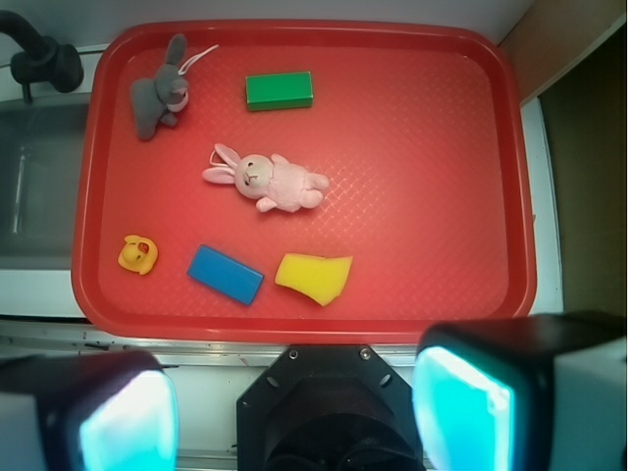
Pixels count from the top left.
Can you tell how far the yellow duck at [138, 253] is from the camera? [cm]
27.8cm.
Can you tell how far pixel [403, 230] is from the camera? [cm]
29.4cm.
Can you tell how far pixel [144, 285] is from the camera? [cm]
29.0cm.
